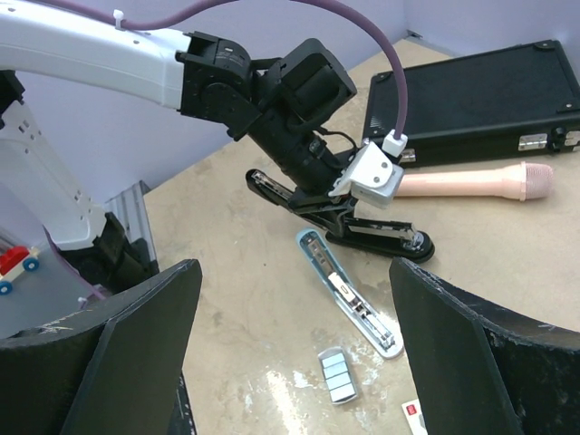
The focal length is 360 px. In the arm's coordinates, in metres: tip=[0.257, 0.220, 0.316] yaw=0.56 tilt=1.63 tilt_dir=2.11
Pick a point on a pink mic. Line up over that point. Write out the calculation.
Pink mic: pixel (522, 181)
Spot straight below the gripper: (395, 433)
Gap right in the picture: about 0.210 m
Gap up in the picture: about 0.247 m
Picture right, in the arm's axes = (cos(yaw), sin(yaw)) = (cos(0.56), sin(0.56)) = (0.847, 0.531)
Picture up, in the arm's axes = (-sin(yaw), cos(yaw)) = (-0.531, 0.847)
Move = gap right * picture right + gap up * picture up = 0.210 * (0.847, 0.531) + 0.247 * (-0.531, 0.847) = (0.047, 0.321) m
New position = tip + move = (0.257, 0.220) + (0.047, 0.321) = (0.304, 0.541) m
Length of the move = sqrt(0.047^2 + 0.321^2) = 0.324 m
Lined up already (within 0.02 m)? 0.324 >= 0.02, so no
